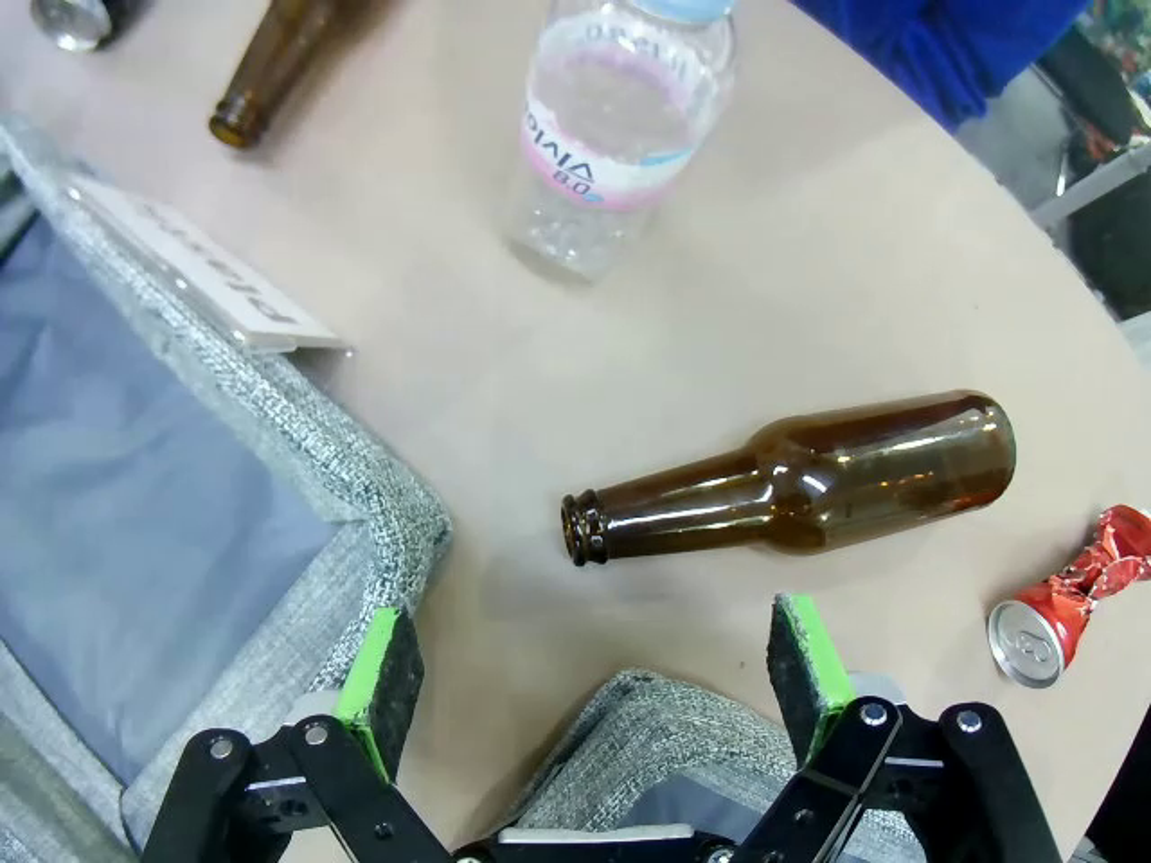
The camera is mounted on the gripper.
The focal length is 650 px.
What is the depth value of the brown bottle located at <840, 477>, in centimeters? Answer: 22.1 centimeters
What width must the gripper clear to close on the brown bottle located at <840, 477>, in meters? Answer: 0.049 meters
